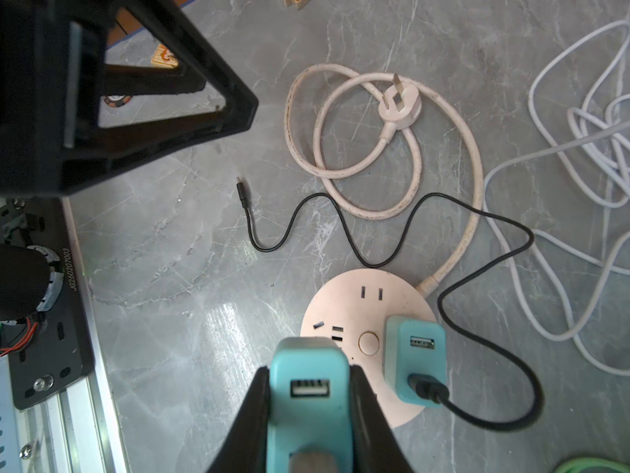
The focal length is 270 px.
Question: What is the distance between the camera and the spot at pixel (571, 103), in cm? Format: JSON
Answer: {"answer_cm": 24.5}

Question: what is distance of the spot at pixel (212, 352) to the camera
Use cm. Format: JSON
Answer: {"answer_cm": 23.1}

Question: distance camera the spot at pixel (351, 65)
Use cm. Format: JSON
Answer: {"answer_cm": 28.1}

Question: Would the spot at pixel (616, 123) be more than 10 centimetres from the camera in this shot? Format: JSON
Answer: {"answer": true}

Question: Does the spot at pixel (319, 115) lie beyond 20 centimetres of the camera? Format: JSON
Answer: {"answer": true}

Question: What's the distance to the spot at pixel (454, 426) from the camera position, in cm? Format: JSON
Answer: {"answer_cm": 20.0}

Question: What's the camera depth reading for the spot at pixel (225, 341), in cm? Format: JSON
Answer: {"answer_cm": 23.2}

